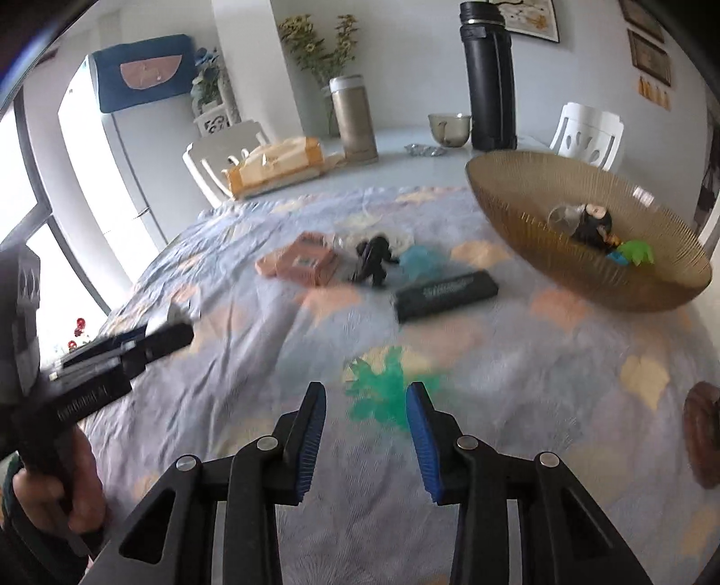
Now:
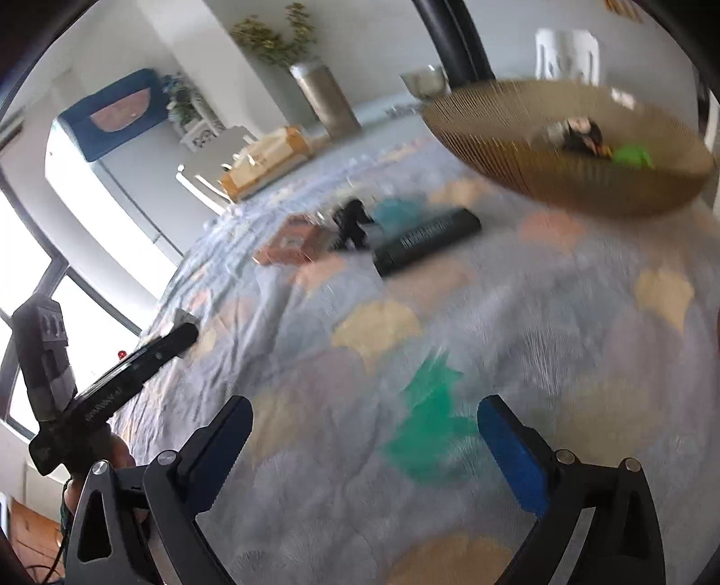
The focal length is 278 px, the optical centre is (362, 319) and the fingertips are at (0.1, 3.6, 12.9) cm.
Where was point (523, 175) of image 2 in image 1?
[542, 254]
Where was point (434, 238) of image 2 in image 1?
[455, 295]
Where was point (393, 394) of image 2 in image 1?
[406, 440]
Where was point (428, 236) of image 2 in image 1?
[449, 292]
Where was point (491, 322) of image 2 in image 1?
[501, 386]
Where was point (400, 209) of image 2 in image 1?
[424, 258]
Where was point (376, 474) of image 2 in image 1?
[387, 514]
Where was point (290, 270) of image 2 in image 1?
[298, 290]
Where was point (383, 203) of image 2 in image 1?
[410, 248]
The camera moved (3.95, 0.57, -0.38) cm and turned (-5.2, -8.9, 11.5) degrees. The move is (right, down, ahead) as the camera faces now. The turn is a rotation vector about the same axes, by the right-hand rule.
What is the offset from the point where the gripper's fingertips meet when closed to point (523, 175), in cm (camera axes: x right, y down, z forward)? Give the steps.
Same point in image 1: (542, 254)
Lens distortion: too large to triangulate
Depth ≈ 11.8 cm
Right of the camera ≈ 8.7 cm
Down from the camera ≈ -7.9 cm
Offset = (right, down, depth) − fingertips = (8.7, -7.9, 11.8) − (0.1, 3.6, 12.9) = (8.6, -11.5, -1.1) cm
Would closing now pinch that exact spot? no
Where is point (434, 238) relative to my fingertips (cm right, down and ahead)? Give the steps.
Same point in image 1: (455, 295)
Lens distortion: small
With the camera's turn undone = (455, 295) rotated by (5.2, 8.9, -11.5) degrees = (498, 243)
Shift in x = 498 − 434 = 64 px
Pixels from centre = 498 − 362 = 136 px
Depth = (focal length × move right − pixels from centre × move ahead) / shift = (278 × 3.95 − 136 × (-0.38)) / 64 = (1098.1 − (-51.68)) / 64 = 1149.78 / 64 = 18.0 cm
Right of the camera ≈ 4.9 cm
Down from the camera ≈ -5.5 cm
Offset = (right, down, depth) − fingertips = (4.9, -5.5, 18.0) − (0.1, 3.6, 12.9) = (4.8, -9.1, 5.1) cm
Would closing now pinch that exact spot? no
